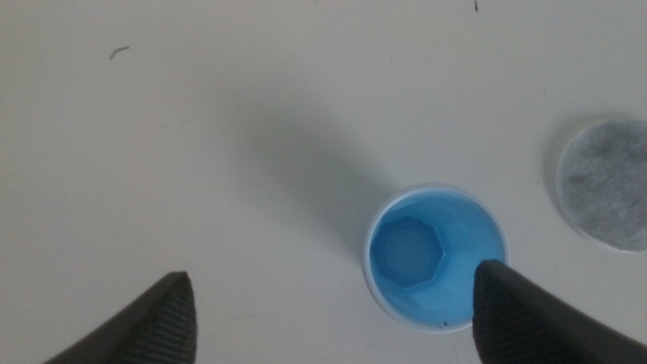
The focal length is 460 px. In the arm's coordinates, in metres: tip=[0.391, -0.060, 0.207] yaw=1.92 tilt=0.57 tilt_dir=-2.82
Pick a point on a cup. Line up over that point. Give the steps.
Cup: pixel (435, 234)
Spot straight below the gripper: (331, 280)
Offset right in the picture ≈ 0.068 m
Offset up in the picture ≈ 0.027 m
Picture right, in the arm's axes = (cos(yaw), sin(yaw)) = (cos(1.92), sin(1.92)) = (-0.342, 0.940)
Picture up, in the arm's axes = (-sin(yaw), cos(yaw)) = (-0.940, -0.342)
Move = offset right × picture right + offset up × picture up = 0.068 × (-0.342, 0.940) + 0.027 × (-0.940, -0.342) = (-0.049, 0.055) m
New position = tip + move = (0.391, -0.060) + (-0.049, 0.055) = (0.342, -0.005) m
Length of the move = √((-0.049)² + 0.055²) = 0.074 m
Already lined up (within 0.02 m)? 0.074 ≥ 0.02, so no
